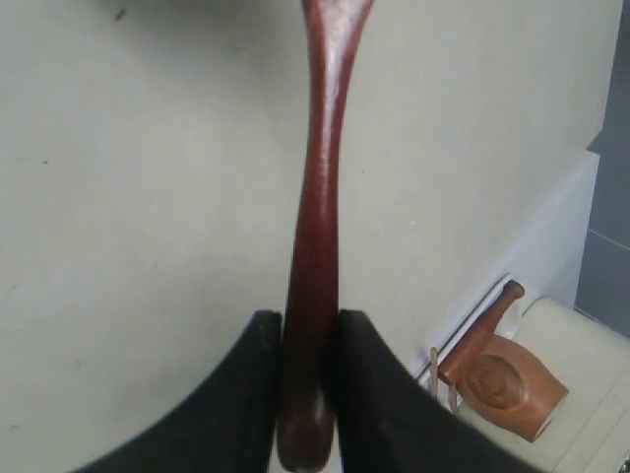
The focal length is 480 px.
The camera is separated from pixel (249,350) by 9.4 cm.
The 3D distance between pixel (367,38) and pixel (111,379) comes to 22.3 cm.
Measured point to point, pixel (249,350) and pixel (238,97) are 15.5 cm apart.
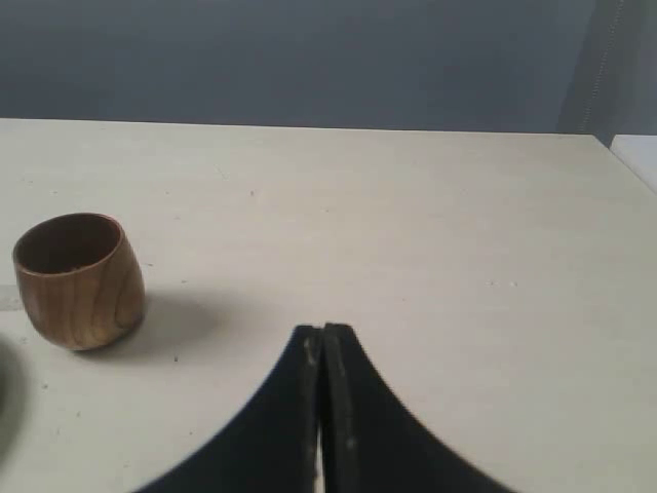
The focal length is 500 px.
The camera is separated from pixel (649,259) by 46.5 cm.
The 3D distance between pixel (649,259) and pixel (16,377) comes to 51.9 cm.
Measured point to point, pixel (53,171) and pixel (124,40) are 37.8 cm apart.
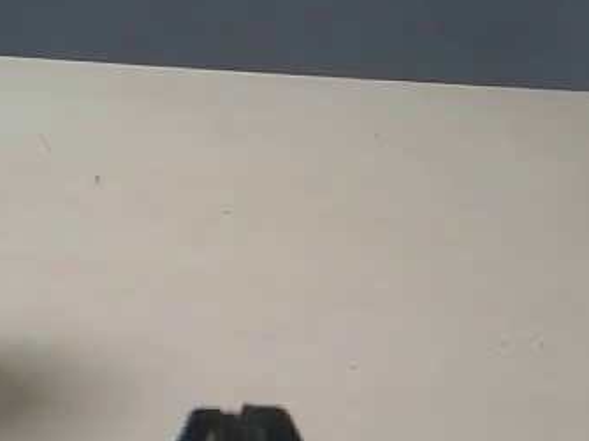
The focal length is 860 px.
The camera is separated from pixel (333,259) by 48.4 cm.
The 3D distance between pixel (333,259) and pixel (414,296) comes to 5.0 cm.
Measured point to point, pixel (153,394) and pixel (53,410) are 4.4 cm apart.
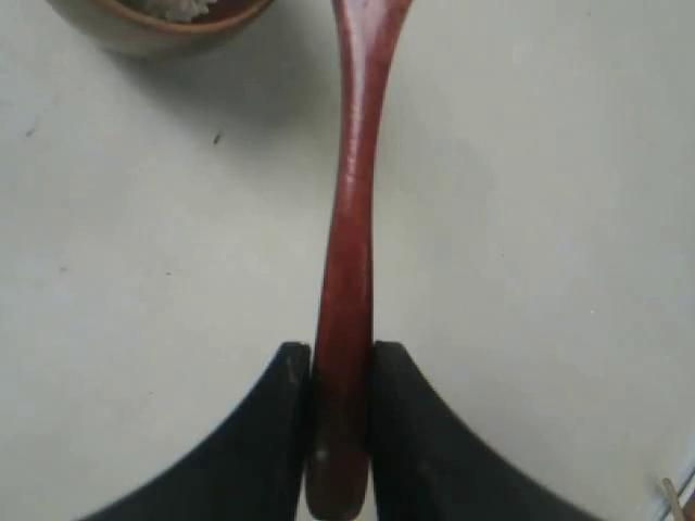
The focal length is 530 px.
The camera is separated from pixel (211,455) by 7.3 cm.
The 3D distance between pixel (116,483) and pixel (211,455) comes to 19.3 cm.
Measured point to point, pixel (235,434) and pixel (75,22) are 13.2 cm apart.
